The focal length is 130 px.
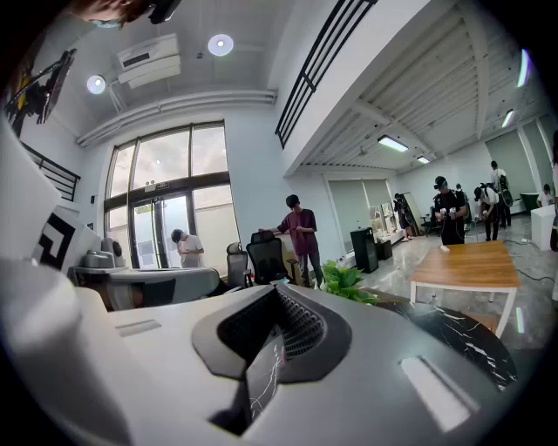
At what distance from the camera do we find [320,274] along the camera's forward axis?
75.02 inches

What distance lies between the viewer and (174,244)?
2411 mm

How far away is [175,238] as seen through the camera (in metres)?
1.850

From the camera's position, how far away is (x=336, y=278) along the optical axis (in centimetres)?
43.2

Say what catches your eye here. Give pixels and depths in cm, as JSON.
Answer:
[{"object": "plant", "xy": [350, 281], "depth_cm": 42.4}]

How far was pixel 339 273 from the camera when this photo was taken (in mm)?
439
